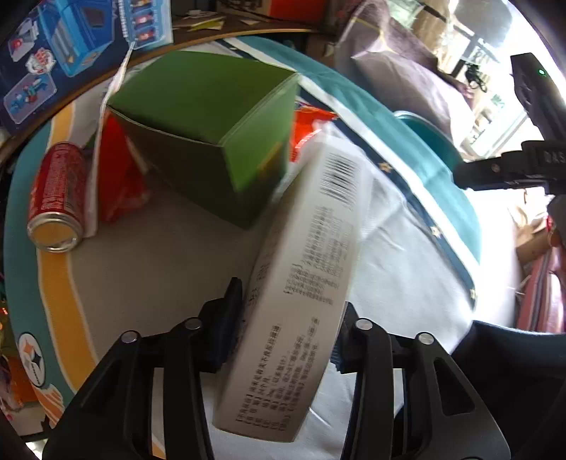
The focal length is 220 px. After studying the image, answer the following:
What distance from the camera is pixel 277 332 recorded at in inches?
2.70

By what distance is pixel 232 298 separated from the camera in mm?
93

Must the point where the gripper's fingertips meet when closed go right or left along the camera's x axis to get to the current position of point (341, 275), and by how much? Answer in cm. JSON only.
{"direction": "right", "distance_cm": 2.5}

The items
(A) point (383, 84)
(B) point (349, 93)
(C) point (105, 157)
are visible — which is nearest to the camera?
(C) point (105, 157)

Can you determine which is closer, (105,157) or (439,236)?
(105,157)

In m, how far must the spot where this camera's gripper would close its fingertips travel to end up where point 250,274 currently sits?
0.024

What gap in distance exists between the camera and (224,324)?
77mm

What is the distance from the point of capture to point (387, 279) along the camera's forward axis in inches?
6.27

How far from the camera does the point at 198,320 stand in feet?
0.250

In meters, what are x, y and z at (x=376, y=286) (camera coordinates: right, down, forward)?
(0.079, 0.045, 0.156)

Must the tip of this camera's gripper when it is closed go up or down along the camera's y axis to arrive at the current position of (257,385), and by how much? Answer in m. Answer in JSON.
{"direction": "down", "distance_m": 0.017}

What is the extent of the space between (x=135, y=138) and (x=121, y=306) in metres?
0.117

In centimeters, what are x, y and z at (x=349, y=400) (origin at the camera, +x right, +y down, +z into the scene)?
(5.3, 12.5, 11.6)

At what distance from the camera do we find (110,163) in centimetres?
12.2

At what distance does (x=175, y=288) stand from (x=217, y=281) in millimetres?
31

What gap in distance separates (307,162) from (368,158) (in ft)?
0.451

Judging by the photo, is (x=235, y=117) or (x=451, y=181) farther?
(x=451, y=181)

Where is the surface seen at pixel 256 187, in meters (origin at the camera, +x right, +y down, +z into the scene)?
(-0.011, -0.024, 0.122)

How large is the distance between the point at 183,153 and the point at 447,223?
264 millimetres

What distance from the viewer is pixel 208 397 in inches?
4.20

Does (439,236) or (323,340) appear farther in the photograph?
(439,236)

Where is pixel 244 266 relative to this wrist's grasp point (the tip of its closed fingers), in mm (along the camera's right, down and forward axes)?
(-22, -9, 18)

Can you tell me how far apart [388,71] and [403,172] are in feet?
1.423

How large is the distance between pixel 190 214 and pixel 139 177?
50 millimetres

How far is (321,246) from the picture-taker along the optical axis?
84 mm

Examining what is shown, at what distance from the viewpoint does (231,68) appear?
0.085 meters

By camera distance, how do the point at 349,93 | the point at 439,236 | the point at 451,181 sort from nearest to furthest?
the point at 439,236 < the point at 451,181 < the point at 349,93
